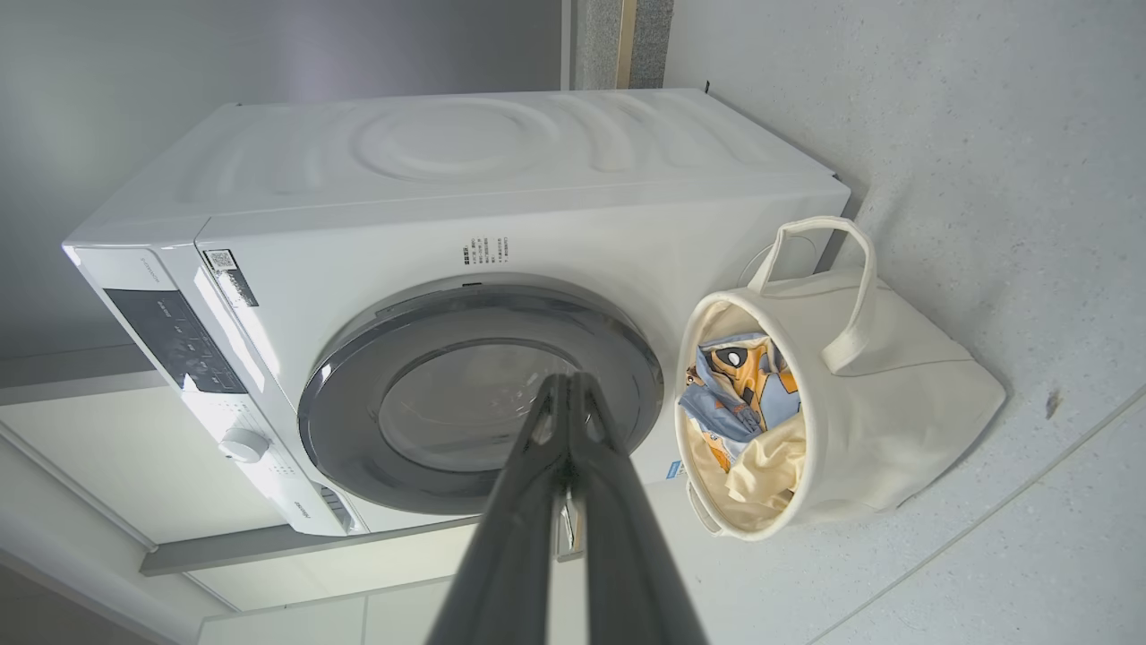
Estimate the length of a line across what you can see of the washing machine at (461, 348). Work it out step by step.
Physical size ~ 67.7 cm
Opposite edges: (450, 96), (469, 515)
Apparent size = sqrt((469 - 450)**2 + (515 - 96)**2) = 419 px
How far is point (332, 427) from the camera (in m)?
0.534
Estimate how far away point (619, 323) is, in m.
0.507
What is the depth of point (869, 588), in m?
0.608
